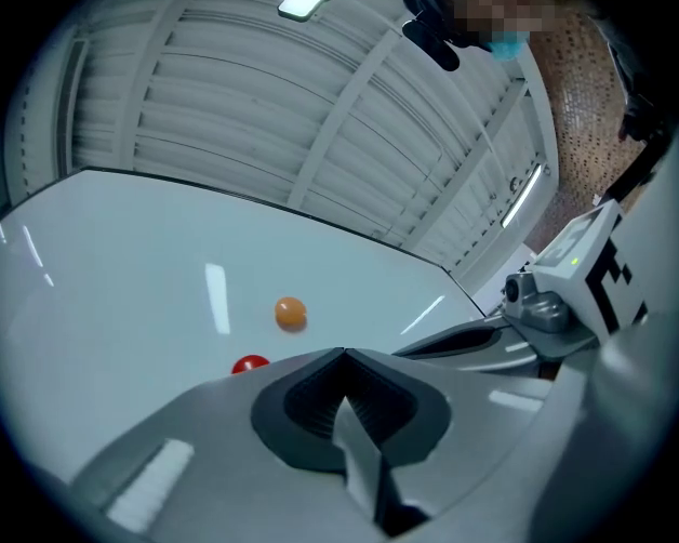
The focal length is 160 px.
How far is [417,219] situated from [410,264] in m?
1.781

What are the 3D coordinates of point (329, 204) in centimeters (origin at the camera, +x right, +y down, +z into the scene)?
(-10.3, -66.4, 155.7)

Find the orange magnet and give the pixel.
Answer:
(292, 312)

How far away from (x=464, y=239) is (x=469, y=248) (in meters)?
0.379

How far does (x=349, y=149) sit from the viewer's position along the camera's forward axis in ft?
4.046

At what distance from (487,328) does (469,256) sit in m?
3.397

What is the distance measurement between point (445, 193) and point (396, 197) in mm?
663

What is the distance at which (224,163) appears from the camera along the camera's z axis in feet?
3.538

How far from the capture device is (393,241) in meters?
2.062

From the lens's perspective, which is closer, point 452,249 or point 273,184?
point 273,184

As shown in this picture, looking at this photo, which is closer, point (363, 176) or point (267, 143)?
point (267, 143)

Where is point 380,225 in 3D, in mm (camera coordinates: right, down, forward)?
(477, -542, 1851)

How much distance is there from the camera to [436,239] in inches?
86.07

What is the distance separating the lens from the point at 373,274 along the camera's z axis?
292 mm

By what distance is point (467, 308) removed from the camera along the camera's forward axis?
1.326ft

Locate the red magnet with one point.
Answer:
[248, 365]

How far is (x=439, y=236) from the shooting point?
2.160m

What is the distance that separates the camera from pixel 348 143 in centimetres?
119.3
